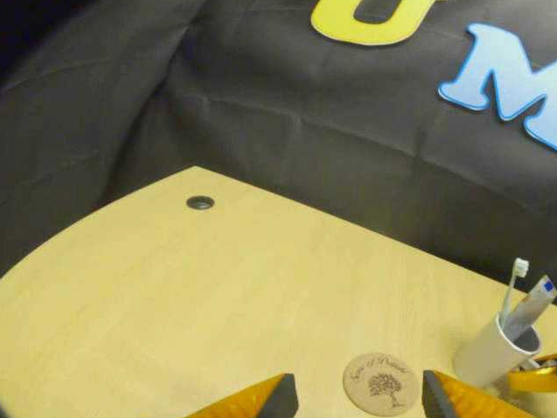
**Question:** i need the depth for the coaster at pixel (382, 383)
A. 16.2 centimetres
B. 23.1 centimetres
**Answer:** B

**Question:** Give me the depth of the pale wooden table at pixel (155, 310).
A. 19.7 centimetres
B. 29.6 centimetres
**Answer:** B

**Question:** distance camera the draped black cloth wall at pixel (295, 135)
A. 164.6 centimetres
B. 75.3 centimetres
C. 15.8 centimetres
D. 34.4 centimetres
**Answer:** B

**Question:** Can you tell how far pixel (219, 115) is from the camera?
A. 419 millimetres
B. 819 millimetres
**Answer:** B

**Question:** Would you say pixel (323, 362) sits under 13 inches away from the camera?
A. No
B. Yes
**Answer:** B

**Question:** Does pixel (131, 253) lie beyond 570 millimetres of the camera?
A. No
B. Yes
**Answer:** A

